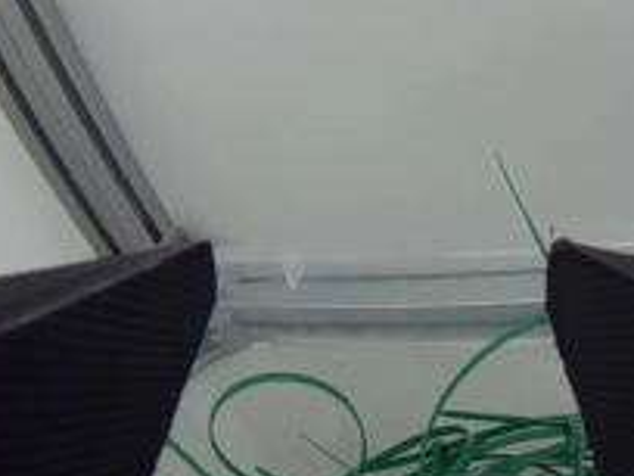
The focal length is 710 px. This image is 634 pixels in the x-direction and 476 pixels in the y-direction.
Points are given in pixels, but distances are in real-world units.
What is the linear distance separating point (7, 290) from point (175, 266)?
0.029 metres

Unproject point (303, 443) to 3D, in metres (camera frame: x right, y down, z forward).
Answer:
(-0.010, 0.121, 0.403)

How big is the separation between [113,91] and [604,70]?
0.276 metres

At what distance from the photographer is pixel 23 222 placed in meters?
0.389

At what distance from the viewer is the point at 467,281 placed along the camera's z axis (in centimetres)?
40.9

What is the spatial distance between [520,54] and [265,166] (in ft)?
0.549

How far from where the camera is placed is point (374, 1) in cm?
31.6

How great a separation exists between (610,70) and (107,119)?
0.927ft

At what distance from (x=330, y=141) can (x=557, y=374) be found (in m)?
0.185

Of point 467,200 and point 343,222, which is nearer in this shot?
point 467,200

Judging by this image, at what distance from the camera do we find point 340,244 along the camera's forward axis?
45.1 centimetres

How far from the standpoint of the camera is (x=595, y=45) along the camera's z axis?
0.988ft

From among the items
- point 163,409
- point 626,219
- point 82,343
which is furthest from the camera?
point 626,219

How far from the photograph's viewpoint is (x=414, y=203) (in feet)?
1.338

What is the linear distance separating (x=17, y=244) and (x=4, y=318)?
1.152 ft

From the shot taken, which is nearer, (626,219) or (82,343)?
(82,343)

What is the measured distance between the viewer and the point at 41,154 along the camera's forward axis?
0.387 metres

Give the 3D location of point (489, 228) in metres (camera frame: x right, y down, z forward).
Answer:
(0.100, -0.004, 0.406)

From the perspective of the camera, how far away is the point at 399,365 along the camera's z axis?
1.400ft

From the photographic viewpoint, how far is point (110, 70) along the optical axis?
1.285 feet

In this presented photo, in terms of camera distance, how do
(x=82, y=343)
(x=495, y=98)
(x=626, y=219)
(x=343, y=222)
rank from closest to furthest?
(x=82, y=343)
(x=495, y=98)
(x=626, y=219)
(x=343, y=222)

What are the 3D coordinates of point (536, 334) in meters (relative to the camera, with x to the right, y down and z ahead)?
(0.127, 0.060, 0.401)

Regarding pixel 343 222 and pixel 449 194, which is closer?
pixel 449 194
